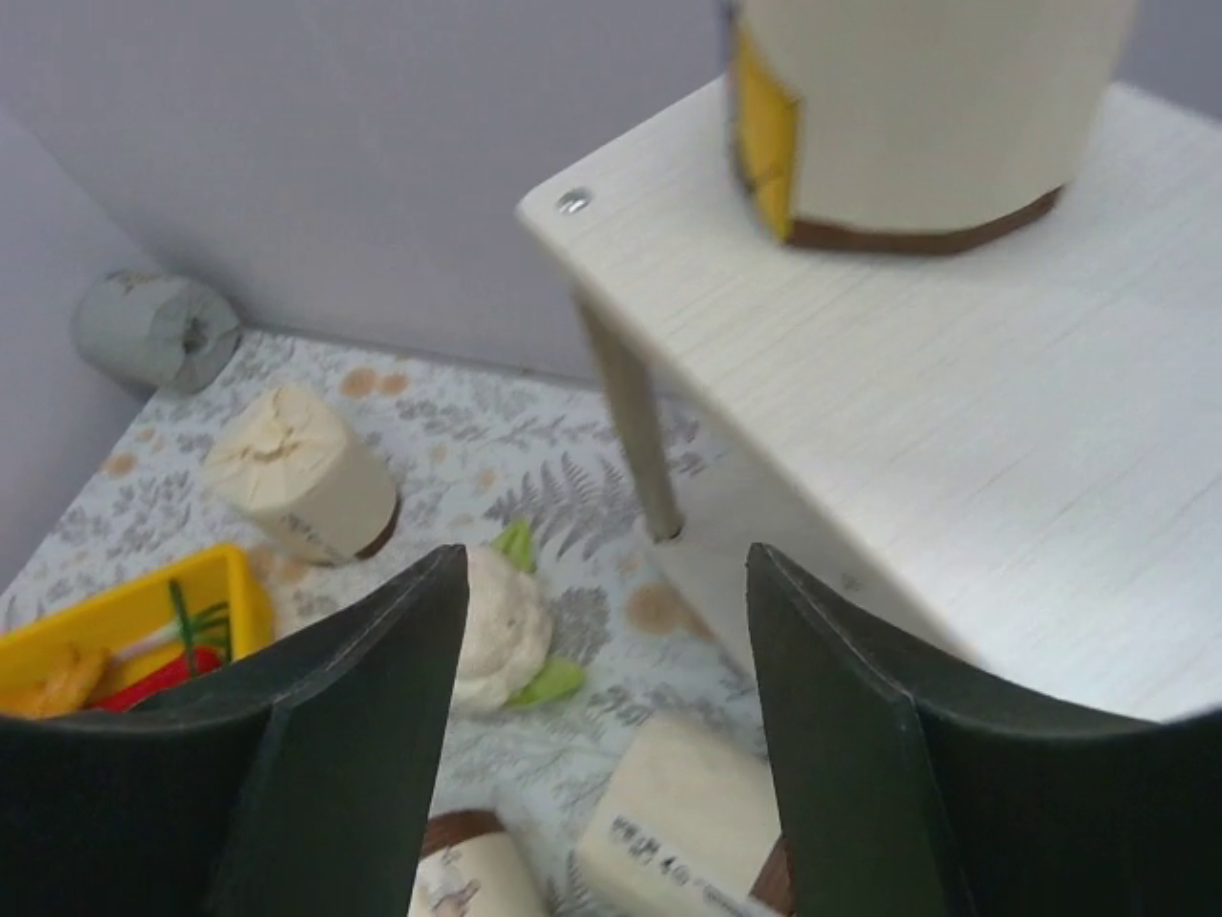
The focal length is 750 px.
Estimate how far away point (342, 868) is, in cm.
8.3
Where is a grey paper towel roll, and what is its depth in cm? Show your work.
Position in the image: (155, 329)
Opposite edges: (143, 383), (168, 275)
Size in pixels = sqrt((168 - 143)^2 + (383 - 275)^2) = 111 px
Actual size: about 11.2 cm
Depth = focal length * actual size / size in pixels = 750 * 11.2 / 111 = 75.7 cm
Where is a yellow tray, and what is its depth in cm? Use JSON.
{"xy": [125, 616], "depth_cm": 60.2}
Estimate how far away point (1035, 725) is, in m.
0.063
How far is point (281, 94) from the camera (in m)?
0.547
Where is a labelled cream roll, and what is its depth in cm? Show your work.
Position in the image: (291, 467)
Opposite edges: (235, 419), (382, 541)
Size in pixels = sqrt((382 - 235)^2 + (541 - 419)^2) = 191 px
Actual size: about 15.1 cm
Depth = focal length * actual size / size in pixels = 750 * 15.1 / 191 = 59.3 cm
